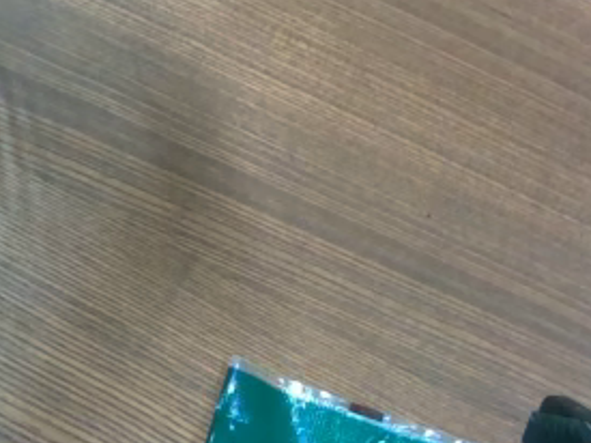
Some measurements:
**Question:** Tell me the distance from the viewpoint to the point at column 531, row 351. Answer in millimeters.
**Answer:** 349 mm.

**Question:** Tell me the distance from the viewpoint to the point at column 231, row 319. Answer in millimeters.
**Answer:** 307 mm.

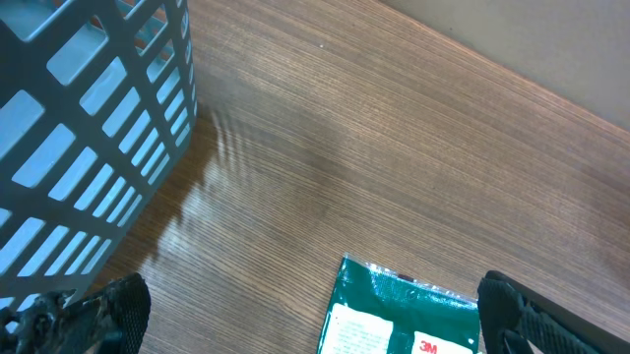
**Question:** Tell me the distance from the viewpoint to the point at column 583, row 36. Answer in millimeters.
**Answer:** 348 mm.

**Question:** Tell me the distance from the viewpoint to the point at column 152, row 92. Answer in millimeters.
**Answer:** 183 mm.

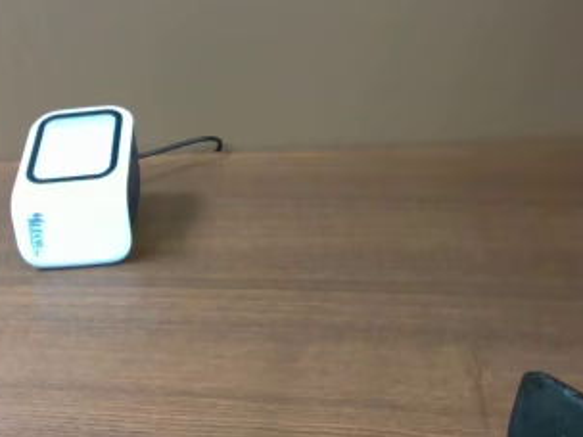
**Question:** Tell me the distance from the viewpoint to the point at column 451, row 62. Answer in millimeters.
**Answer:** 580 mm.

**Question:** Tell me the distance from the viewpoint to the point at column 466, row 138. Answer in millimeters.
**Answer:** 619 mm.

